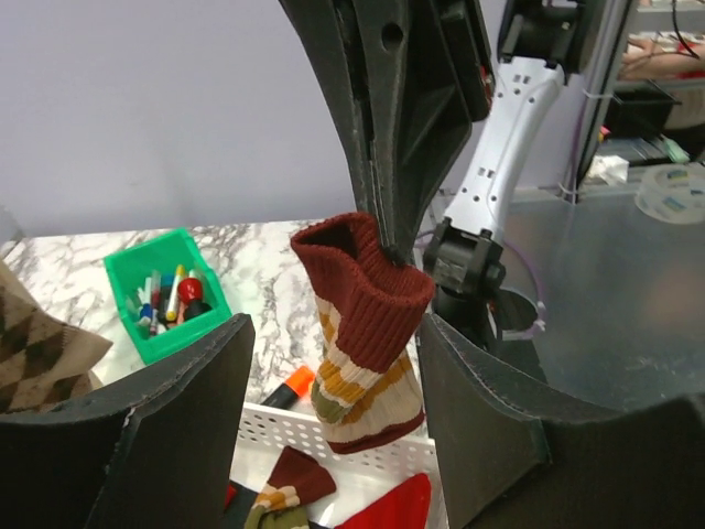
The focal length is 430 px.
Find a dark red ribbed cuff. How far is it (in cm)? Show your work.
Pixel: (380, 298)
Edge pixels: (306, 229), (408, 338)
Size in the image = √((408 − 306)² + (338 − 229)²) = 149 px
Real size ≈ 5.8 cm
Distance = focal length × real size / size in the image = 430 × 5.8 / 149 = 16.7 cm
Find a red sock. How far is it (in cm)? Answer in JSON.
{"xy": [402, 507], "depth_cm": 39.1}
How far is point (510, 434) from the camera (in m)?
0.064
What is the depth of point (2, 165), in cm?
74.8
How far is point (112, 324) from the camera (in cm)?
62.0
